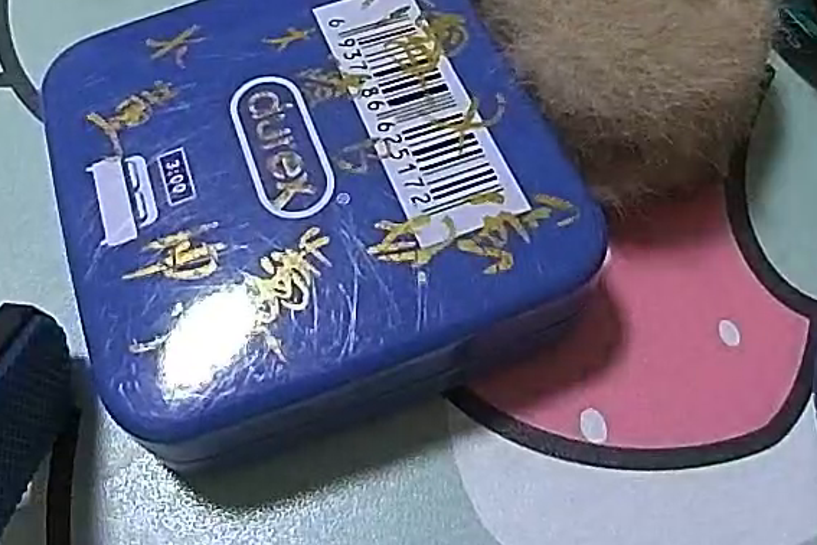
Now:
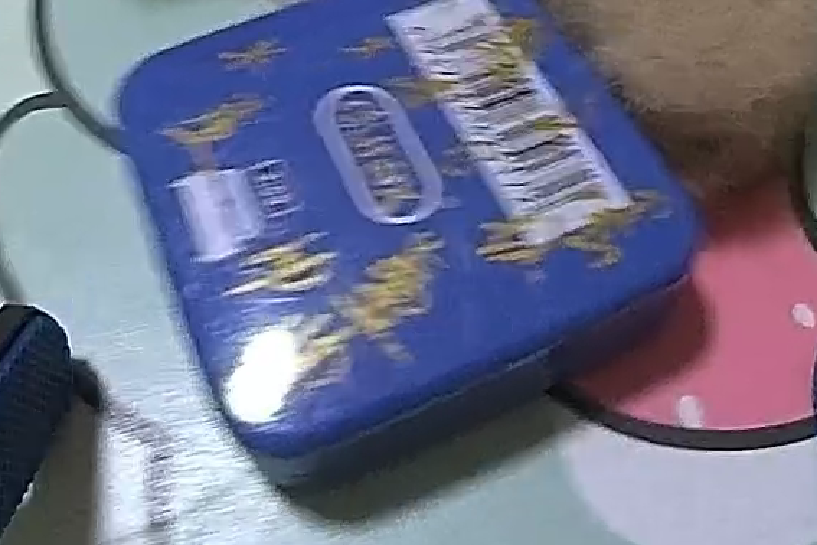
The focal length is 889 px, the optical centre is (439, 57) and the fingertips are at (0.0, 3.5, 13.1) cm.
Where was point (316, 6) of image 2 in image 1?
out of view
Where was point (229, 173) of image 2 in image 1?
[138, 160]
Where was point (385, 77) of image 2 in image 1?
[298, 69]
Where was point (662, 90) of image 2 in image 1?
[576, 92]
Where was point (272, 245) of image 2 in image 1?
[171, 233]
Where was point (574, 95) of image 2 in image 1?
[485, 94]
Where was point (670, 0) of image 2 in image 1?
out of view
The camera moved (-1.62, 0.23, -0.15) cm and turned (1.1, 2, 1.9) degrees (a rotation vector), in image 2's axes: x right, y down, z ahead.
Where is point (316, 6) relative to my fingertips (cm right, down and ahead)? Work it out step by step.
In image 1: out of view, so can't triangulate
Depth ≈ 13.1 cm
Right of the camera = (x - centre x) * depth / focal length = (316 - 439) * 13.1 / 889 = -1.8 cm
Down from the camera = (y - centre y) * depth / focal length = (6 - 57) * 13.1 / 889 = -0.8 cm
From the fingertips = (right, down, depth) - fingertips = (-1.8, -0.8, 13.1) - (0.0, 3.5, 13.1) = (-1.8, -4.3, 0.0) cm
Between the fingers? no
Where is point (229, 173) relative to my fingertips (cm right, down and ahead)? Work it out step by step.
In image 1: (138, 160)
Lens distortion: small
Without the rotation = (138, 160) rotated by (-1.1, -2, -1.9) degrees = (106, 189)
Shift in x = 106 - 229 = -123 px
Pixels from centre = 106 - 439 = -333 px
Depth = (focal length * move right - pixels from centre * move ahead) / shift = (889 * (-1.62) - (-333) * (-0.15)) / (-123) = (-1440.18 - 49.95) / (-123) = -1490.13 / (-123) = 12.1 cm
Right of the camera = (x - centre x) * depth / focal length = (229 - 439) * 12.1 / 889 = -2.9 cm
Down from the camera = (y - centre y) * depth / focal length = (173 - 57) * 12.1 / 889 = 1.6 cm
From the fingertips = (right, down, depth) - fingertips = (-2.9, 1.6, 12.1) - (0.0, 3.5, 13.1) = (-2.9, -1.9, -1.0) cm
Between the fingers? no
